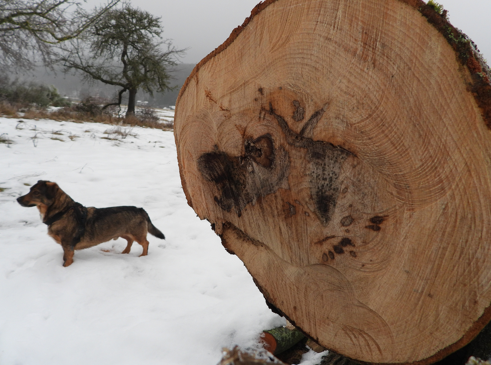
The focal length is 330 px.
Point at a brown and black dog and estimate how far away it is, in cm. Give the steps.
Location: (86, 221)
Endpoints: (17, 200), (163, 239)
Span in the image = √((163 − 17)² + (239 − 200)²) = 151 px
Real span ≈ 75.0 cm
Distance from the camera = focal length × real span / span in the image = 330 × 75.0 / 151 = 163.9 cm
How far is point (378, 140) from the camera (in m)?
0.687
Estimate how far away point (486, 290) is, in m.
0.627
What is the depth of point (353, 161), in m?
0.731
